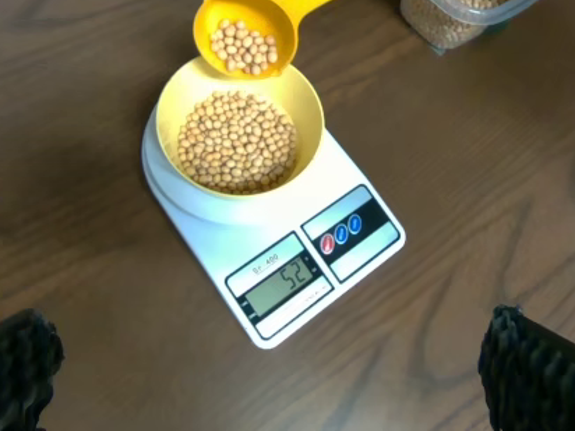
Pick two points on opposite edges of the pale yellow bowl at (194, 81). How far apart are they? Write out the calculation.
True span ≈ 11.8 cm
Edges: (157, 122), (321, 137)
Span in the image = √((321 - 157)² + (137 - 122)²) = 165 px
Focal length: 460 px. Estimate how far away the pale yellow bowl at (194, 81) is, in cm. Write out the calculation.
Depth = focal length × true span / span in the image = 460 × 11.8 / 165 = 32.9 cm
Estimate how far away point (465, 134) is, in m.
0.439
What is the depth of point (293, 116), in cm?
35.9
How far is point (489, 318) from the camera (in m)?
0.373
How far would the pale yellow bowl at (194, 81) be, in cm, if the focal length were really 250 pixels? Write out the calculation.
Depth = focal length × true span / span in the image = 250 × 11.8 / 165 = 17.9 cm
